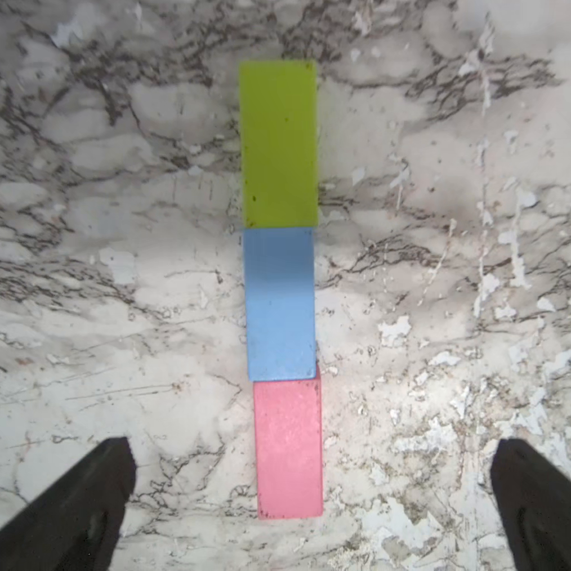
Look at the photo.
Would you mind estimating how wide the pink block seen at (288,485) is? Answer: About 2.8 centimetres across.
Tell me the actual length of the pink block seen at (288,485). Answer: It's 5.6 centimetres long.
